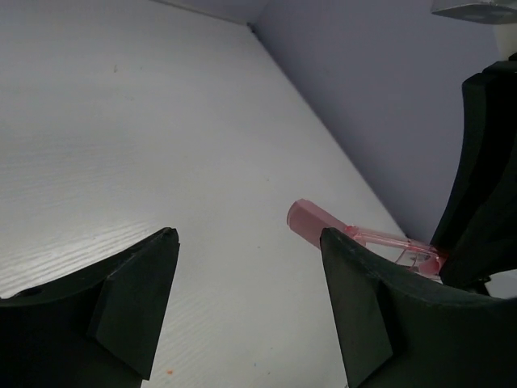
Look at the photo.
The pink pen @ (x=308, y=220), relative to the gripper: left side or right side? right
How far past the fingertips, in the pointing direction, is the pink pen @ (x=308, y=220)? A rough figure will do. 1 in
